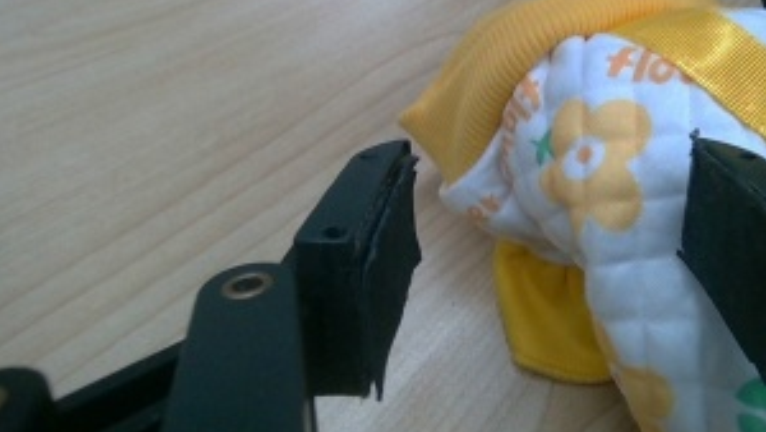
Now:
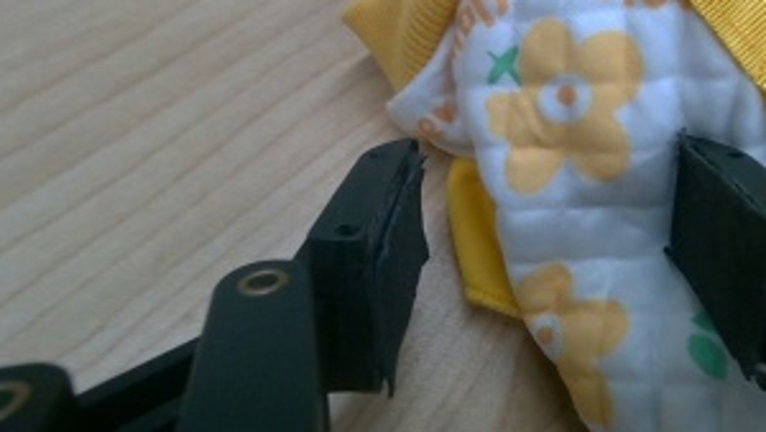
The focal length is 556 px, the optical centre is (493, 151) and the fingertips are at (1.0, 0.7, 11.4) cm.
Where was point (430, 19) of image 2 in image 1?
[480, 124]
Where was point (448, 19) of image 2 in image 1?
[495, 124]
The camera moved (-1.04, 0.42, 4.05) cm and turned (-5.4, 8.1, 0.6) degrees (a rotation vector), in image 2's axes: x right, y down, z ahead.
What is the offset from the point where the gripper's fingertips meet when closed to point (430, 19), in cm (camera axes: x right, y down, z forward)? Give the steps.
In image 1: (480, 124)
Lens distortion: small
Corrected for the turn = (480, 124) rotated by (5.4, -8.1, -0.6) degrees = (399, 71)
Parallax in y = 71 - 19 = 52 px
Pixels from centre = 71 - 151 = -80 px
Depth = (focal length * move down - pixels from centre * move ahead) / parallax = (556 * 0.42 - (-80) * 4.05) / 52 = (233.52 - (-324)) / 52 = 557.52 / 52 = 10.7 cm
Right of the camera = (x - centre x) * depth / focal length = (430 - 493) * 10.7 / 556 = -1.2 cm
Down from the camera = (y - centre y) * depth / focal length = (19 - 151) * 10.7 / 556 = -2.5 cm
From the fingertips = (right, down, depth) - fingertips = (-1.2, -2.5, 10.7) - (1.0, 0.7, 11.4) = (-2.2, -3.2, -0.7) cm
Between the fingers? no
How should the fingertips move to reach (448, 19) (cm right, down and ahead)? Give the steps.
In image 1: (495, 124)
Lens distortion: small
Corrected for the turn = (495, 124) rotated by (5.4, -8.1, -0.6) degrees = (415, 71)
Parallax in y = 71 - 19 = 52 px
Pixels from centre = 71 - 151 = -80 px
Depth = (focal length * move down - pixels from centre * move ahead) / parallax = (556 * 0.42 - (-80) * 4.05) / 52 = (233.52 - (-324)) / 52 = 557.52 / 52 = 10.7 cm
Right of the camera = (x - centre x) * depth / focal length = (448 - 493) * 10.7 / 556 = -0.9 cm
Down from the camera = (y - centre y) * depth / focal length = (19 - 151) * 10.7 / 556 = -2.5 cm
From the fingertips = (right, down, depth) - fingertips = (-0.9, -2.5, 10.7) - (1.0, 0.7, 11.4) = (-1.9, -3.2, -0.7) cm
Between the fingers? no
